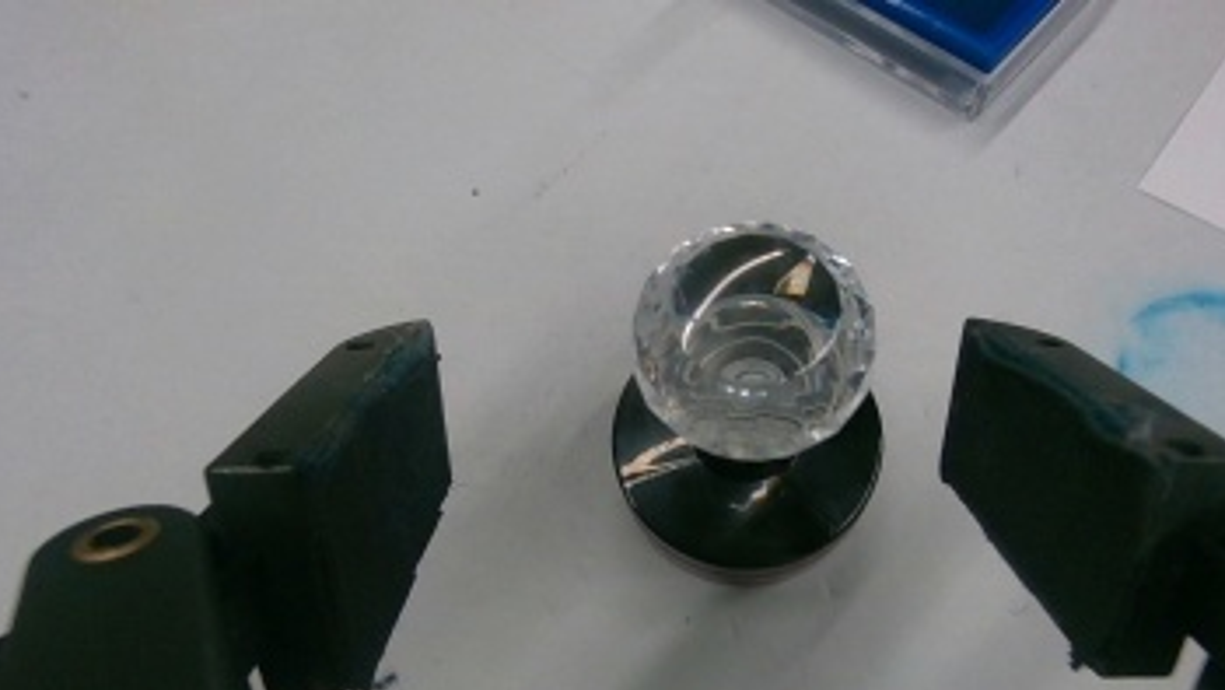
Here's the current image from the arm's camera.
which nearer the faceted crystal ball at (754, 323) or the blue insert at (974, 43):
the faceted crystal ball
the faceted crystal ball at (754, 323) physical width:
3.1 centimetres
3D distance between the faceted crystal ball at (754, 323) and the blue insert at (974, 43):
13.1 centimetres
